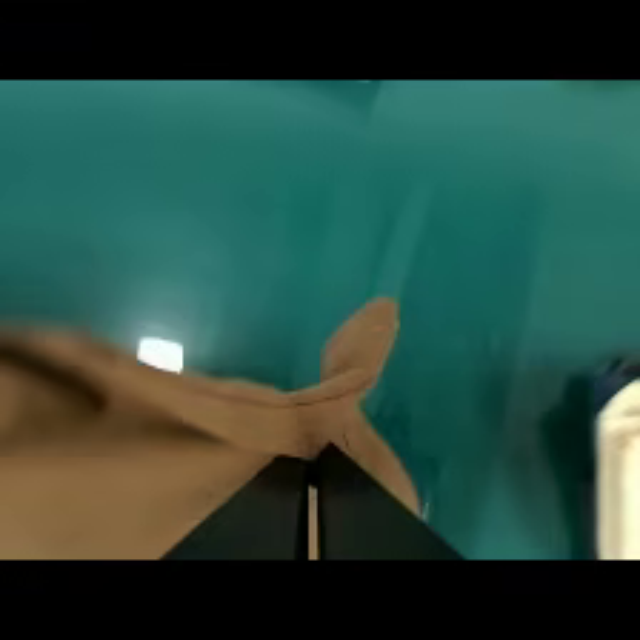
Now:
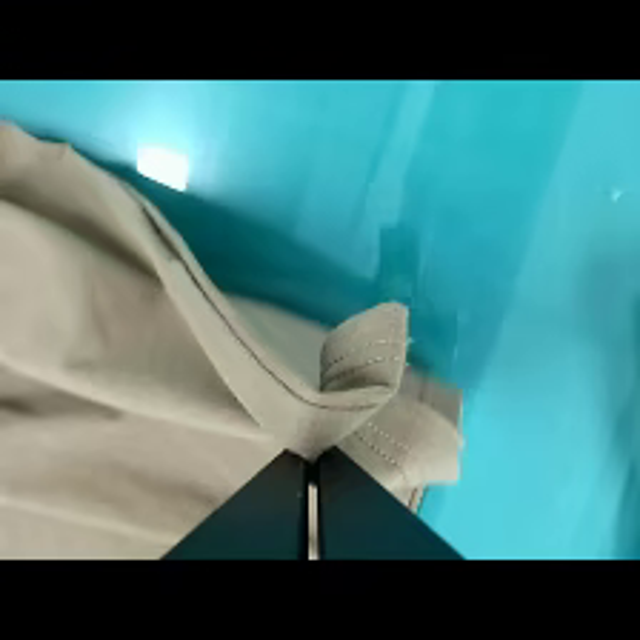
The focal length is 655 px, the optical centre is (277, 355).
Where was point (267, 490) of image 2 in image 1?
on the gripper
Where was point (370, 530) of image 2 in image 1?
on the gripper
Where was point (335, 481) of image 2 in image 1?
on the gripper
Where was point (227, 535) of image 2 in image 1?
on the gripper
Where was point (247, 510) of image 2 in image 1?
on the gripper
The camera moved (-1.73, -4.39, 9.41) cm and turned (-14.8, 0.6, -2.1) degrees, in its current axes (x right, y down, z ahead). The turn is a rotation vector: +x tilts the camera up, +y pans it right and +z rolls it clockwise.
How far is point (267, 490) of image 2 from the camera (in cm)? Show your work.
Same point in image 1: it moves with the camera, so can't triangulate
Depth ≈ 13.2 cm
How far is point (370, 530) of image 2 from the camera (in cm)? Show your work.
Same point in image 1: it moves with the camera, so can't triangulate
Depth ≈ 11.3 cm
